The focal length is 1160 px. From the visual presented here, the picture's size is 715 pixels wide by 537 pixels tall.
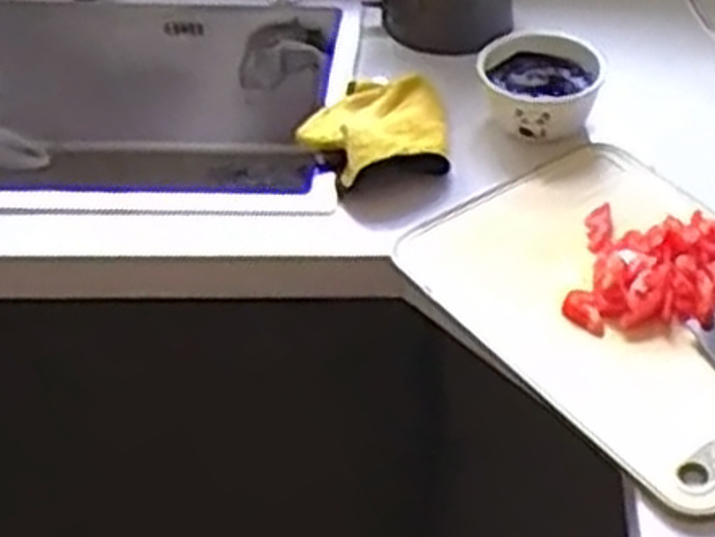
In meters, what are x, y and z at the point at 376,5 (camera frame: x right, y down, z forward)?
(0.022, -0.298, 1.321)

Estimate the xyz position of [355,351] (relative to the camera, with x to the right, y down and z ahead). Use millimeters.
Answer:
(0, 93, 1337)

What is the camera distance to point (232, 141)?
59.38 inches

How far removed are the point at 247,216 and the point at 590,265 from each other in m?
0.330

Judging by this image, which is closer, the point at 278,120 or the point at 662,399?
the point at 662,399

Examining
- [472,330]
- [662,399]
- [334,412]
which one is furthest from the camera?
[334,412]

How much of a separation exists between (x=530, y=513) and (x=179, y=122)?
660 mm

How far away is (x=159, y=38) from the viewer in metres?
1.429

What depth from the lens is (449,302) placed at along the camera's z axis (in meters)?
1.023

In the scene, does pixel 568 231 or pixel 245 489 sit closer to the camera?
pixel 568 231

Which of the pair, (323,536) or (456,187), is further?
(323,536)

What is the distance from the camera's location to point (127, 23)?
1.433m

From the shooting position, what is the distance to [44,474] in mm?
1458

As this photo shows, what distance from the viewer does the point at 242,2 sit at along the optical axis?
143.7cm

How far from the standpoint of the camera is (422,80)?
1185 mm

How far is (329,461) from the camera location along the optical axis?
1.456m

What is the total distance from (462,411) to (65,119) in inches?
24.27

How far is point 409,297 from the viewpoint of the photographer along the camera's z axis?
105.5cm

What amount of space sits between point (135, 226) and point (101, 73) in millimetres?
416

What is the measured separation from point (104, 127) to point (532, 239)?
692 mm

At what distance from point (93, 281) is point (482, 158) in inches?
15.09

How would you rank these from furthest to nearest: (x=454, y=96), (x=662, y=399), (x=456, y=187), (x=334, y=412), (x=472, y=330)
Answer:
(x=334, y=412), (x=454, y=96), (x=456, y=187), (x=472, y=330), (x=662, y=399)

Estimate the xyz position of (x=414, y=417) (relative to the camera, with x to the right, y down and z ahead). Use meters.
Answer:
(0.069, 0.179, 1.410)
